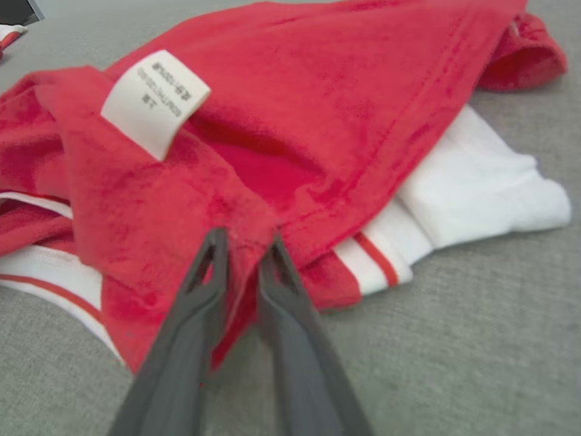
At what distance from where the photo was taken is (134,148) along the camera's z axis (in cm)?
11.4

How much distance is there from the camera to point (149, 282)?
0.364 ft

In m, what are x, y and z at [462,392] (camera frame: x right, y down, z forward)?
(0.043, 0.044, 0.097)

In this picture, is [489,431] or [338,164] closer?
[489,431]

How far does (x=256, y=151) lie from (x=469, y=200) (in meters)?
0.07

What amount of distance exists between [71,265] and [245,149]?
83 millimetres

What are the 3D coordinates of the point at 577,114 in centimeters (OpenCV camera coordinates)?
(10.8, -3.9, 14.7)

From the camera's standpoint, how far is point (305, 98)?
5.29 inches

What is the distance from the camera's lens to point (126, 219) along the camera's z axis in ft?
0.37

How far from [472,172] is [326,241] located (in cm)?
5.5

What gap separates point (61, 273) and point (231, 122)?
90 millimetres

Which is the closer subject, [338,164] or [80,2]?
[338,164]

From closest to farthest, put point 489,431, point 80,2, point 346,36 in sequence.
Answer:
point 489,431
point 346,36
point 80,2

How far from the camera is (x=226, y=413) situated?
10.1 cm

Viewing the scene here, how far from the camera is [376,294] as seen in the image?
115mm

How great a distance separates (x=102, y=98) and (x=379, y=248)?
106 mm

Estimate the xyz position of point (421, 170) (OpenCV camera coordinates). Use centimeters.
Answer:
(4.3, -1.6, 12.6)

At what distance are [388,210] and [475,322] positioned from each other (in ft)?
0.13

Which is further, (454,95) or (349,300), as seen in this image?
(454,95)

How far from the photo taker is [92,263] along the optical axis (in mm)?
114

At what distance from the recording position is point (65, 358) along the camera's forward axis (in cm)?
11.9

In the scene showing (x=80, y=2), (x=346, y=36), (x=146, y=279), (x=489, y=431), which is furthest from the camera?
(x=80, y=2)

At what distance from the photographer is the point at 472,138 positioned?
134 mm
